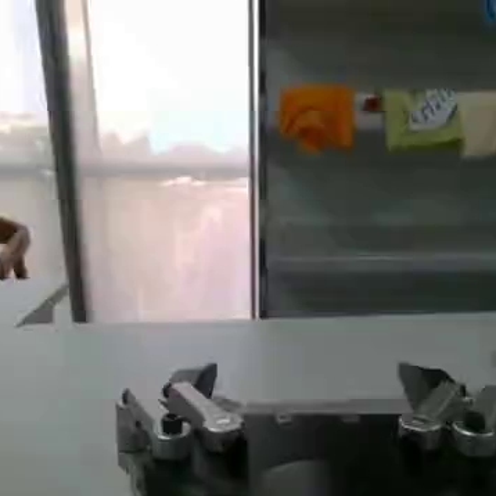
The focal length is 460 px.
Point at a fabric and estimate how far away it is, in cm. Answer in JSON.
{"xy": [315, 105], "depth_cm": 108.1}
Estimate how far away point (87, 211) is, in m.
1.716
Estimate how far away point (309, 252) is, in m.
1.233
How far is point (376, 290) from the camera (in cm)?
159.0
